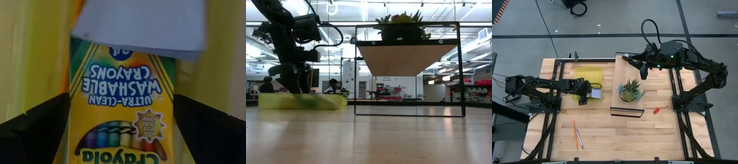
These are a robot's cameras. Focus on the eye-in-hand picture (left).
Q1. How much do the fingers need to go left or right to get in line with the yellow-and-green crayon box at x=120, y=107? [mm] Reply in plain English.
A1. 3 millimetres to the left, approximately.

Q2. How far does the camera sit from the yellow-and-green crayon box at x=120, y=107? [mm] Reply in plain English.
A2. Somewhere near 105 millimetres.

